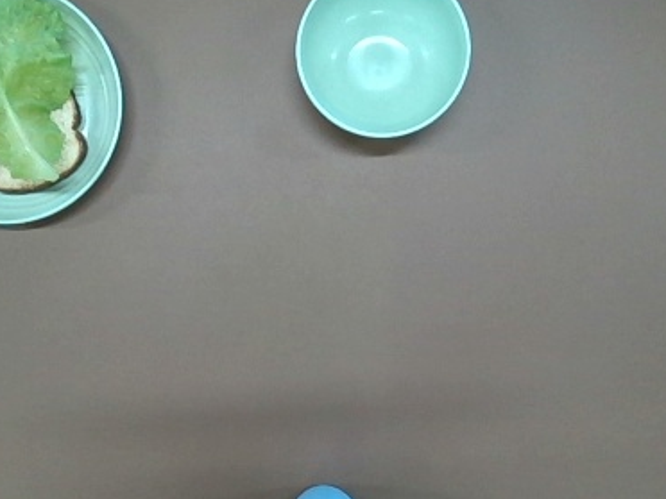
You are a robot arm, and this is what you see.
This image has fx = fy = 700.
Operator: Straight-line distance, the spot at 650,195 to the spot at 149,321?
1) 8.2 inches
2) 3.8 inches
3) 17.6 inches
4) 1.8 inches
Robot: 3
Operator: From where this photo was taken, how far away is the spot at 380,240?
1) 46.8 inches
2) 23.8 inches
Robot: 2
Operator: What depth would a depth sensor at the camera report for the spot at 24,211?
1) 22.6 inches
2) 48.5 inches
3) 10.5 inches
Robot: 1
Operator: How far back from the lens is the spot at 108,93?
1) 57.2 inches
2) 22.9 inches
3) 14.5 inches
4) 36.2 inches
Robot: 2
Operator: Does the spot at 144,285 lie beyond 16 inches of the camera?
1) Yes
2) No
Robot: 1
